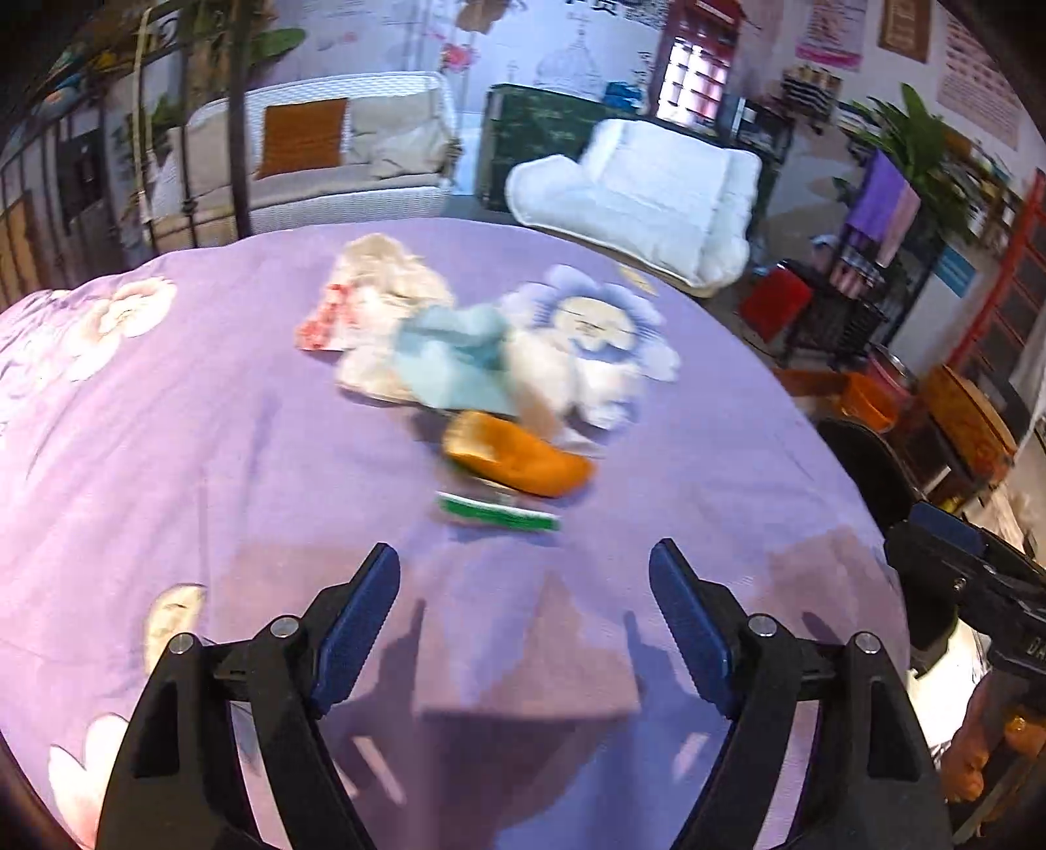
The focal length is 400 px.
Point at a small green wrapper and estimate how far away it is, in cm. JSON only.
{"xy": [499, 514], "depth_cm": 17.2}
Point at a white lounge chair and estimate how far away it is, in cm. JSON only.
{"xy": [641, 195], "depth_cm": 138.8}
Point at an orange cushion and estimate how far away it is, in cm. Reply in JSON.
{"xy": [314, 156], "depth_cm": 110.2}
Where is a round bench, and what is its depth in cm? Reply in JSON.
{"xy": [195, 458], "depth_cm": 16.4}
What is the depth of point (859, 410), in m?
1.177
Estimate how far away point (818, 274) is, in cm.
107.5
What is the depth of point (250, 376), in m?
0.208
